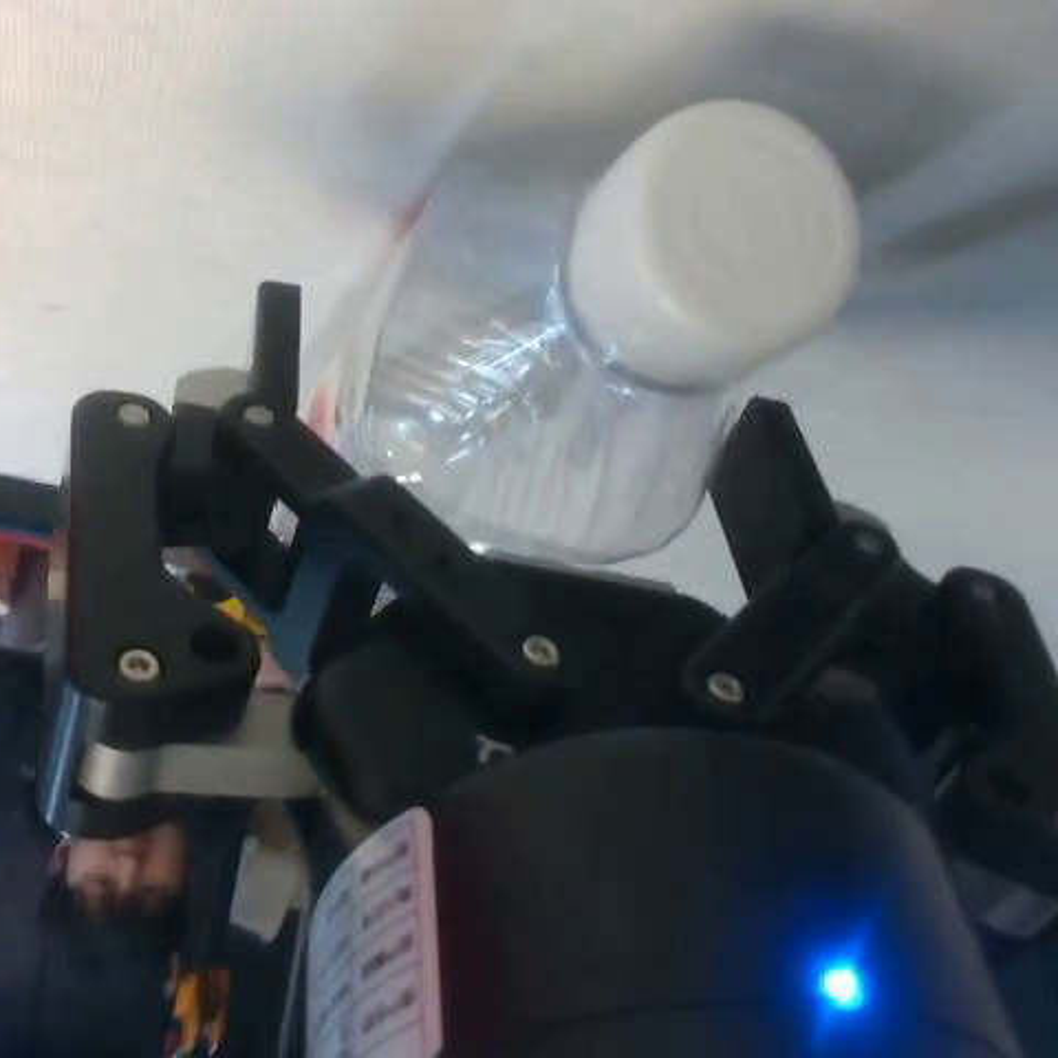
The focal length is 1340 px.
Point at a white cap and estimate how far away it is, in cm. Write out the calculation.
Position in the image: (713, 254)
Endpoints: (640, 137), (781, 348)
Apparent span = √((781 − 640)² + (348 − 137)²) = 254 px
Real span ≈ 3.1 cm
Depth = focal length × real span / apparent span = 1340 × 3.1 / 254 = 16.4 cm
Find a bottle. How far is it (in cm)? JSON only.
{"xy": [640, 287], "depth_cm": 16.2}
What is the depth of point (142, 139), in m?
0.24
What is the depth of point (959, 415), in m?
0.32
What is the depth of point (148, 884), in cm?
180.2
